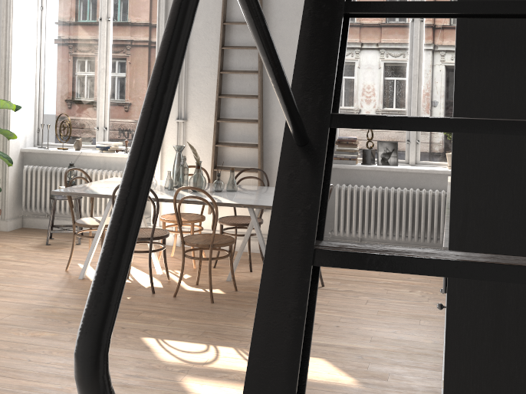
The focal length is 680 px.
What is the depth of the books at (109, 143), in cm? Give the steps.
Edges: (95, 144), (123, 144)
Real span ≈ 31.8 cm
Apparent span = 123 - 95 = 28 px
Distance from the camera = focal length × real span / apparent span = 680 × 31.8 / 28 = 772.3 cm
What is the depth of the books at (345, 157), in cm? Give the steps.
Edges: (333, 157), (357, 157)
Real span ≈ 25.6 cm
Apparent span = 357 - 333 = 24 px
Distance from the camera = focal length × real span / apparent span = 680 × 25.6 / 24 = 725.3 cm
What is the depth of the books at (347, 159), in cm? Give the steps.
Edges: (333, 158), (357, 159)
Real span ≈ 25.4 cm
Apparent span = √((357 - 333)² + (159 - 158)²) = 24 px
Distance from the camera = focal length × real span / apparent span = 680 × 25.4 / 24 = 719.7 cm
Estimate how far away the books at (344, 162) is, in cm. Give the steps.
Edges: (333, 162), (357, 162)
Real span ≈ 25.8 cm
Apparent span = 357 - 333 = 24 px
Distance from the camera = focal length × real span / apparent span = 680 × 25.8 / 24 = 731.0 cm
